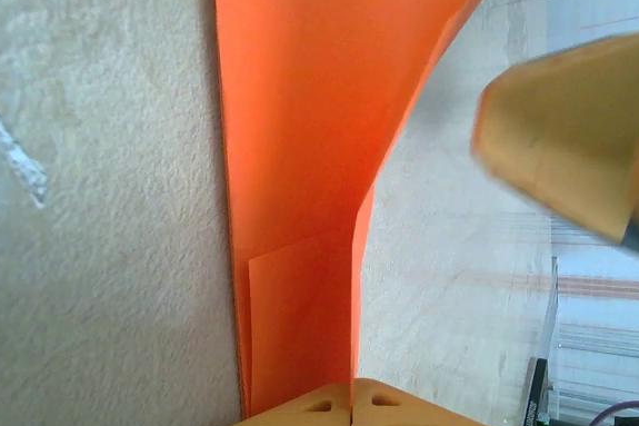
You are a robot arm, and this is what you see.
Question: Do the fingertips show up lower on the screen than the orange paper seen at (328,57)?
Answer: yes

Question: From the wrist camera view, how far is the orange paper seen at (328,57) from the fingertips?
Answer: ~2.9 inches

